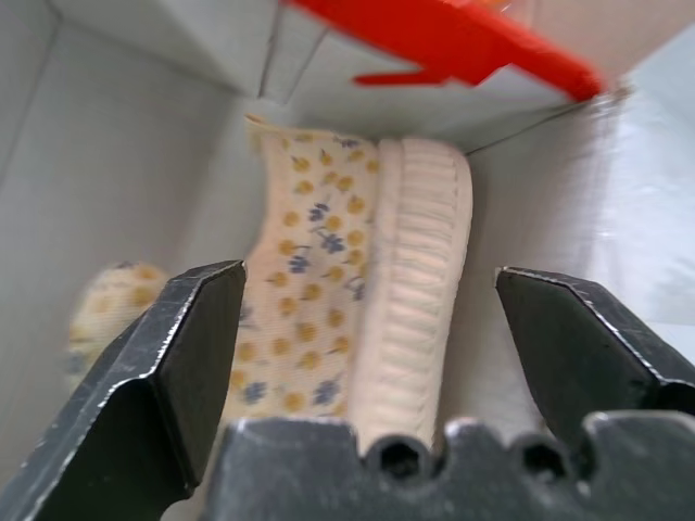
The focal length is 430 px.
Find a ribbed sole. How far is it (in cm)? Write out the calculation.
Location: (418, 271)
Opposite edges: (366, 298), (453, 309)
Size in pixels = sqrt((453 - 366)^2 + (309 - 298)^2) = 88 px
Physical size: about 3.0 cm
Depth = focal length * physical size / size in pixels = 430 * 3.0 / 88 = 14.7 cm
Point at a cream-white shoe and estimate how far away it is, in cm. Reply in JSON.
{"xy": [326, 271], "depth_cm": 14.7}
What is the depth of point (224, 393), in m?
0.08
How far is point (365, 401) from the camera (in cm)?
14.0
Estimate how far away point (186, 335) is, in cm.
6.5
